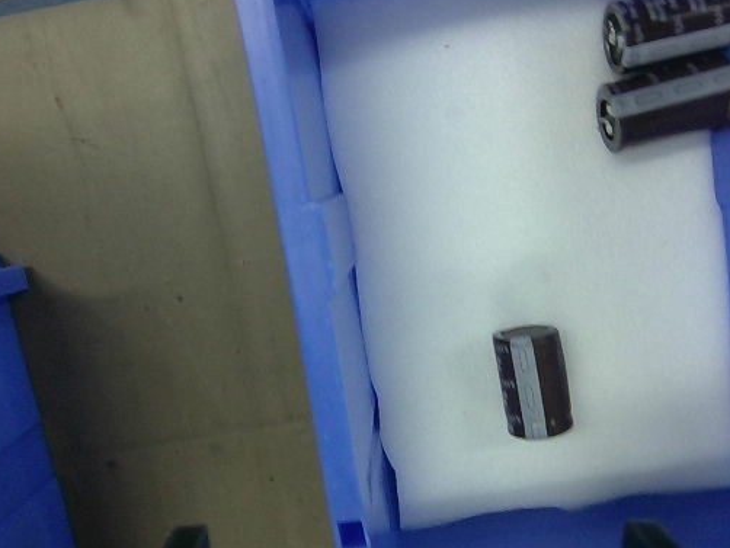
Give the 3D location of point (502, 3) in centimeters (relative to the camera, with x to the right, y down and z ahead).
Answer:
(6.1, -11.9, 30.0)

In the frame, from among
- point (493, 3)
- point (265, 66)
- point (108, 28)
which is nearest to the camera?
point (265, 66)

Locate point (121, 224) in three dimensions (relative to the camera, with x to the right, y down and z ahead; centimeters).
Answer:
(-12.4, -2.5, 34.4)

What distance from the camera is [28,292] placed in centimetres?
35.0

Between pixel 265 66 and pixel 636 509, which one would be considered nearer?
pixel 265 66

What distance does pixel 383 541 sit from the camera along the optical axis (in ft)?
0.84

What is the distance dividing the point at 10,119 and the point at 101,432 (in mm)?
168

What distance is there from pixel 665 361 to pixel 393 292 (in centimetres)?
13.3

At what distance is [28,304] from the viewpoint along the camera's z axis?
0.35 metres

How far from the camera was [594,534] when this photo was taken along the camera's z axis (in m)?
0.32

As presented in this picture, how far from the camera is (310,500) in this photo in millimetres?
360

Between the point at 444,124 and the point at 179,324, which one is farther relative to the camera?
the point at 179,324

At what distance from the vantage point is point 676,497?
0.32 meters

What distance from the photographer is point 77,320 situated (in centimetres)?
35.1

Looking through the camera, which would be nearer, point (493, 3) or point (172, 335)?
point (493, 3)

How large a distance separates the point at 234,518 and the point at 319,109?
0.22 meters

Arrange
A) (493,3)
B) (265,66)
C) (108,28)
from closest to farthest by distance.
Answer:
(265,66)
(493,3)
(108,28)

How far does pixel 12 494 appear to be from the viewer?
32.0 cm

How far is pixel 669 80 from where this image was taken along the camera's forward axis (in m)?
0.28

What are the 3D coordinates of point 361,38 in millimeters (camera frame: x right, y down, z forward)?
(-2, -105, 305)

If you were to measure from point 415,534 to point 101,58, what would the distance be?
0.924ft

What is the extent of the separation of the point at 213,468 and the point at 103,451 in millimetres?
60

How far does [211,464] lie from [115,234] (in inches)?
5.18
